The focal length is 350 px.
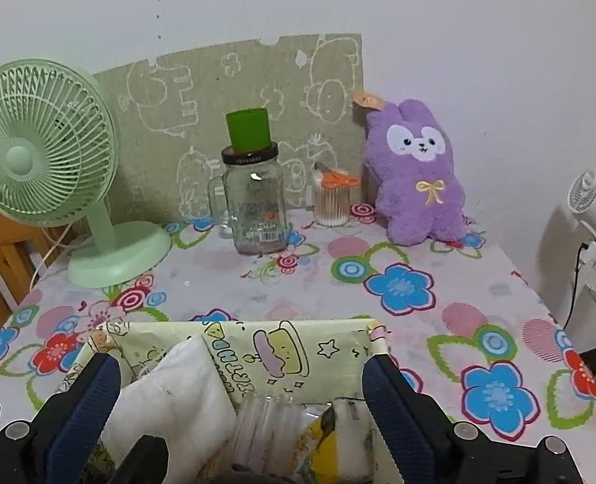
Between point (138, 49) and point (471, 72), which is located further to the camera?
point (471, 72)

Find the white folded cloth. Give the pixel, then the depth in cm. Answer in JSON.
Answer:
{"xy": [180, 410], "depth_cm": 16.8}

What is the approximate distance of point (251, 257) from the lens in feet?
1.519

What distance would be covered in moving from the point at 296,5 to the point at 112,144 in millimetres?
333

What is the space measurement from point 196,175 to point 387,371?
0.512 meters

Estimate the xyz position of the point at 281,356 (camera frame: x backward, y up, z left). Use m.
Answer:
(-0.215, -0.072, 0.009)

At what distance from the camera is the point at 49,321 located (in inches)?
14.15

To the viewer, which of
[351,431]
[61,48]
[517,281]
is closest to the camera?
[351,431]

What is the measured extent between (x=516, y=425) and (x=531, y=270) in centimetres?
62.1

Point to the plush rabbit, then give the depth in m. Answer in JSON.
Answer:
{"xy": [414, 176], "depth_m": 0.445}

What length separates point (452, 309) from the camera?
0.346 m

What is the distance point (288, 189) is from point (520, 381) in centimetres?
44.2

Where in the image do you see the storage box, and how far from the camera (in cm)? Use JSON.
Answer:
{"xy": [300, 347], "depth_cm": 21.2}

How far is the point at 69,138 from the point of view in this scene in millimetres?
293

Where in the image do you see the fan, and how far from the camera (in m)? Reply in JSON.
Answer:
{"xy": [38, 158], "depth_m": 0.287}

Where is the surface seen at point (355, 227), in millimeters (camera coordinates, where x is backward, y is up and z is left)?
(-512, 22, -85)

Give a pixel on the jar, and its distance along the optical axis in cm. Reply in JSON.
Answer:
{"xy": [255, 210], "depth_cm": 42.7}

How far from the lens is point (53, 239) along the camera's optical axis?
534mm

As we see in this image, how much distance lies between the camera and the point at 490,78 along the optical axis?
1.629ft

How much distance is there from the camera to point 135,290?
1.352ft

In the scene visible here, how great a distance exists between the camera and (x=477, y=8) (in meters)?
0.435

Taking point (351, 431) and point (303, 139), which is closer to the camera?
point (351, 431)
